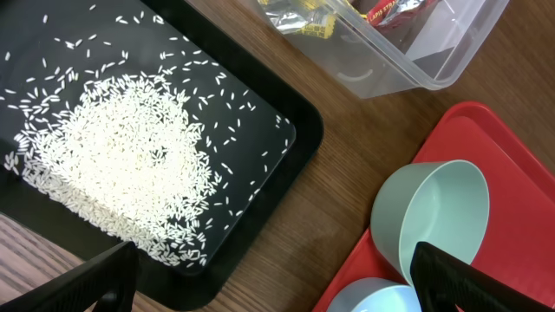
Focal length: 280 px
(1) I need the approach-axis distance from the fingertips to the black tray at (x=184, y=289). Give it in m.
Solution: Around 0.08 m forward.
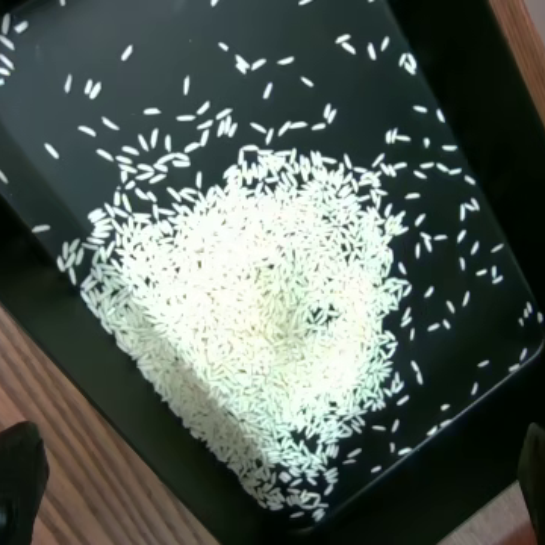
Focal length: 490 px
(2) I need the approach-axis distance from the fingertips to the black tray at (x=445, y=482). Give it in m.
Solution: Around 0.09 m forward.
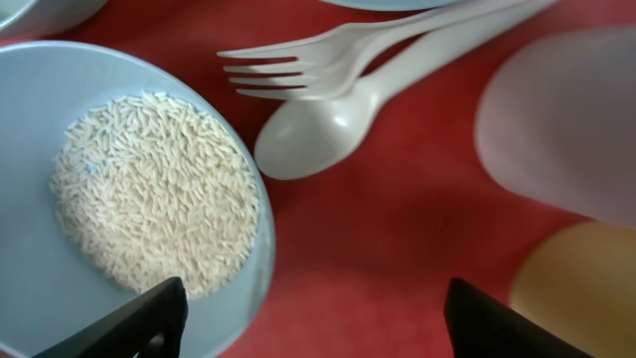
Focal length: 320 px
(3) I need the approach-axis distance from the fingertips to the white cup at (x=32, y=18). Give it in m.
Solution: Around 0.04 m forward.
